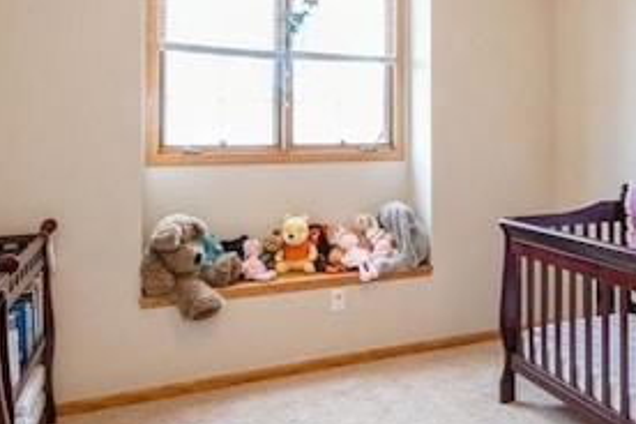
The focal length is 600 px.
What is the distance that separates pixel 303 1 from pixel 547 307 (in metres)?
1.95

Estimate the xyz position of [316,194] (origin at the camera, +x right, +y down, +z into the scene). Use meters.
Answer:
(0.01, -0.11, 3.26)

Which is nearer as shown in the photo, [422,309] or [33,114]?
[33,114]

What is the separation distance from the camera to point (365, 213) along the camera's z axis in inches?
131

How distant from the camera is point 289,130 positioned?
321 centimetres

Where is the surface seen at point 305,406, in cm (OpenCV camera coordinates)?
(-3, 79, 271)

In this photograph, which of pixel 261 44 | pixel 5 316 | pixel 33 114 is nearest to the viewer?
pixel 5 316

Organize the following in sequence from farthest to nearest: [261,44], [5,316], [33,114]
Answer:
[261,44] > [33,114] > [5,316]

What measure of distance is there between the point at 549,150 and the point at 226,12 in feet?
6.52

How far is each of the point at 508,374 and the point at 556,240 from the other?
66 centimetres

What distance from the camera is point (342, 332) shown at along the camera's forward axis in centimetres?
312

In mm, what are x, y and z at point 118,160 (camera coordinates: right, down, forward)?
(-830, -245, 2696)

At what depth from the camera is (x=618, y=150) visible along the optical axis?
2.92 m

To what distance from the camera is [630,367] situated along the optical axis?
215 cm

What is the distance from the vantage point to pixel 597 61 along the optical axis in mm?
2976

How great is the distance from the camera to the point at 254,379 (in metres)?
3.01

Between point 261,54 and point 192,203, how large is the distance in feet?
2.75

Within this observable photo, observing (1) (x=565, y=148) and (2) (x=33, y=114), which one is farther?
(1) (x=565, y=148)

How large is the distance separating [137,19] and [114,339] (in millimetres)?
1374

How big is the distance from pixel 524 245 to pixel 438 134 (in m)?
0.85

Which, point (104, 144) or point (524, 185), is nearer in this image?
point (104, 144)

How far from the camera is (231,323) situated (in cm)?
295

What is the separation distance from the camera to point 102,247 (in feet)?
8.98
